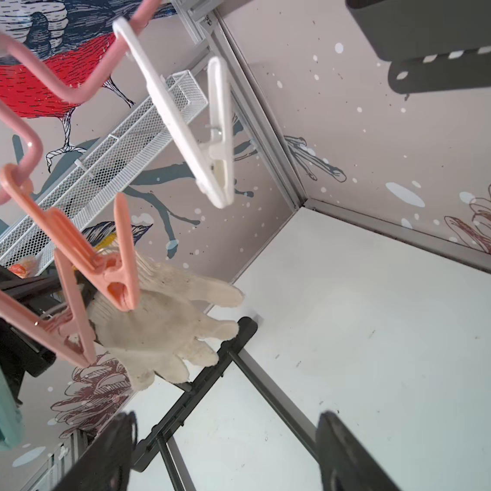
Operator: How much left-right adjustment before the fingers are lined up with the canvas glove at pixel x=152, y=337? Roughly is fine.
Robot: Just about 69 millimetres left.
Operator: How far must I push the gripper forward so the fingertips line up with the canvas glove at pixel x=152, y=337? Roughly is fine.
Robot: The canvas glove at pixel x=152, y=337 is 158 millimetres ahead.
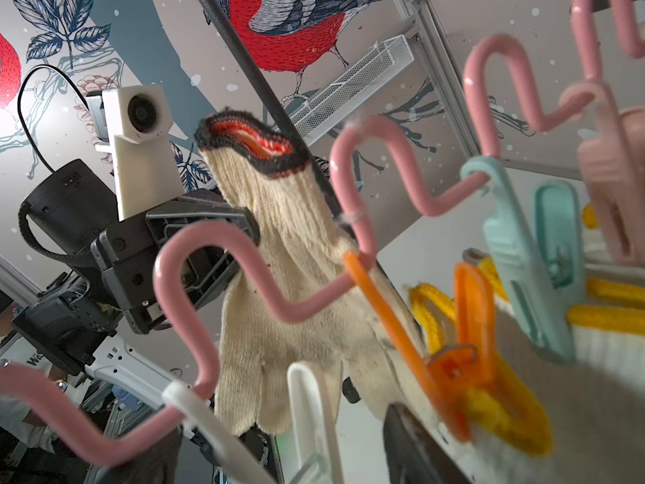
Operator: How much left-right adjustment before the fingers are lined up with the off-white knit glove at pixel x=262, y=172? Roughly is fine.
Robot: Just about 8 millimetres left.
Operator: How far must I push the gripper forward so the fingertips line up with the off-white knit glove at pixel x=262, y=172? Roughly is fine.
Robot: The off-white knit glove at pixel x=262, y=172 is 78 millimetres ahead.
